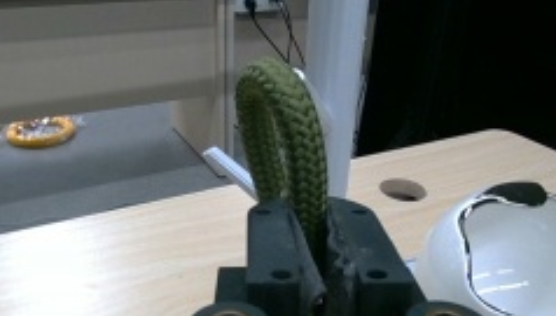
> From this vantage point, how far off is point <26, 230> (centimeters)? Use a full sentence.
The camera is separated from point <26, 230> by 43.9 centimeters.
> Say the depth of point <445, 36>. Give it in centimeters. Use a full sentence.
Point <445, 36> appears at a camera distance of 136.3 centimeters.
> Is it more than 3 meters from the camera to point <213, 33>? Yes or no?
No
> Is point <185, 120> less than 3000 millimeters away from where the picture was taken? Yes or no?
Yes
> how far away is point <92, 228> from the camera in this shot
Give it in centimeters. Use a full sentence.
Relative to the camera, point <92, 228> sits at a depth of 44.8 centimeters.
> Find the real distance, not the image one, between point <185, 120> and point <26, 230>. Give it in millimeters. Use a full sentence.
Measured point to point, point <185, 120> and point <26, 230> are 1630 millimeters apart.
